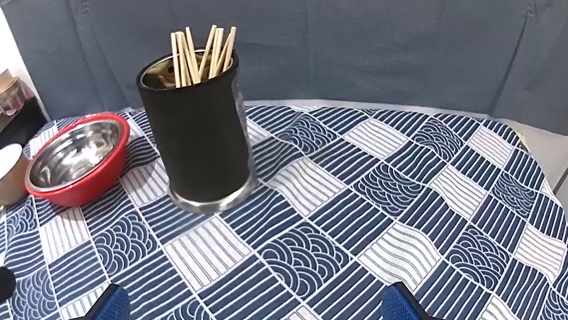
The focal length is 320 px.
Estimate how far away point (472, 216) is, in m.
0.32
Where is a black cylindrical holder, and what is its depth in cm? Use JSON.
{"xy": [197, 124], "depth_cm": 29.3}
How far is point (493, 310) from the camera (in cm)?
23.8
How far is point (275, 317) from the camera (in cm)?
27.7
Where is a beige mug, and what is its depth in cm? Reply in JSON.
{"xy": [1, 179], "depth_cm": 37.4}
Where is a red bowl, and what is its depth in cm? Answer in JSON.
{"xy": [61, 175], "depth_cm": 42.6}
